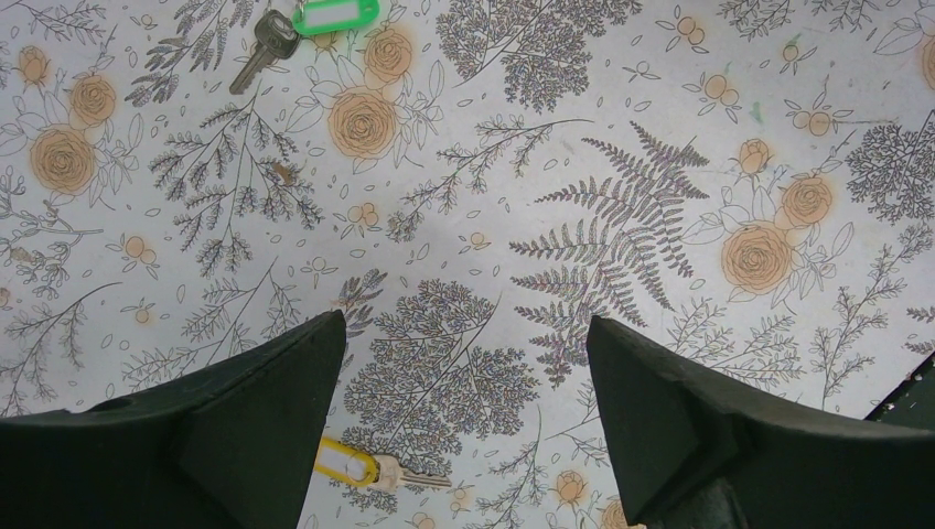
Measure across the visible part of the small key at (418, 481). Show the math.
Actual size ≈ 4.2 cm
Endpoints: (379, 471), (444, 488)
Apparent size = √((444 − 379)² + (488 − 471)²) = 67 px
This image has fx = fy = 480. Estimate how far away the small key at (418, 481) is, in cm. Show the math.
Distance from the camera = focal length × actual size ÷ apparent size = 480 × 4.2 ÷ 67 = 30.1 cm
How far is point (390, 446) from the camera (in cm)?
29.0
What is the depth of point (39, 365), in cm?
29.5
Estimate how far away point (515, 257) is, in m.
0.275
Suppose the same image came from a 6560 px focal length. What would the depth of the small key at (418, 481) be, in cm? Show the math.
Distance from the camera = focal length × actual size ÷ apparent size = 6560 × 4.2 ÷ 67 = 411.2 cm
